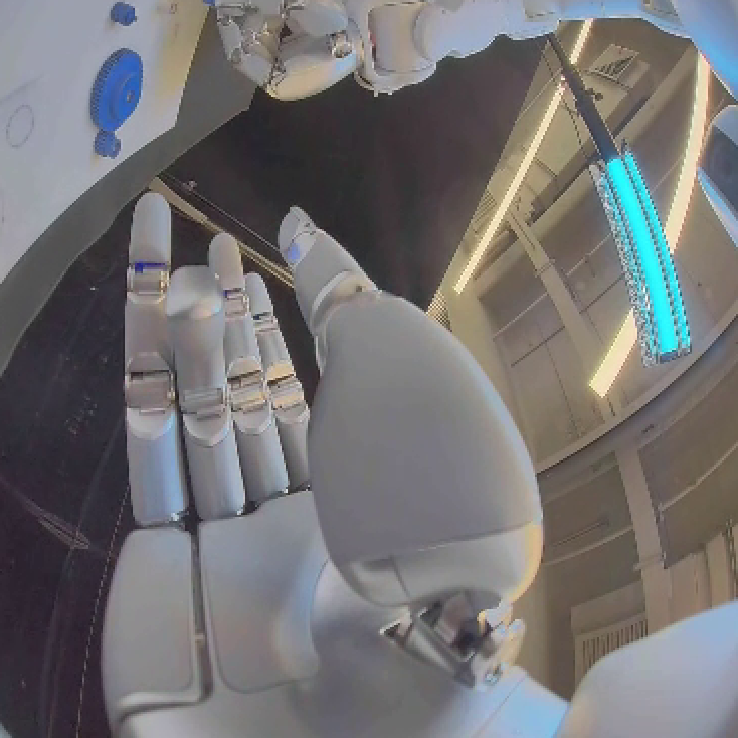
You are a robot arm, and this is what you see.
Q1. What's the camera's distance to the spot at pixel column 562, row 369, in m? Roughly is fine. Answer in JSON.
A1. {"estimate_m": 2.31}

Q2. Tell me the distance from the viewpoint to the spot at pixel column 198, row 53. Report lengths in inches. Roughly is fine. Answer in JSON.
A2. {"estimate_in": 8}

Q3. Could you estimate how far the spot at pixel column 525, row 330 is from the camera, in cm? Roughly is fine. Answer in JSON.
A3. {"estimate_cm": 258}

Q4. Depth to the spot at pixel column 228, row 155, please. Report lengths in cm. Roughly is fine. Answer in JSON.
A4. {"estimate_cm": 80}

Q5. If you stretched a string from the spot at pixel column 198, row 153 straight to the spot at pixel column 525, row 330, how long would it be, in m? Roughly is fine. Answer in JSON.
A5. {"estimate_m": 2.94}

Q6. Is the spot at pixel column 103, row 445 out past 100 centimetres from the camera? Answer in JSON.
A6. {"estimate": false}

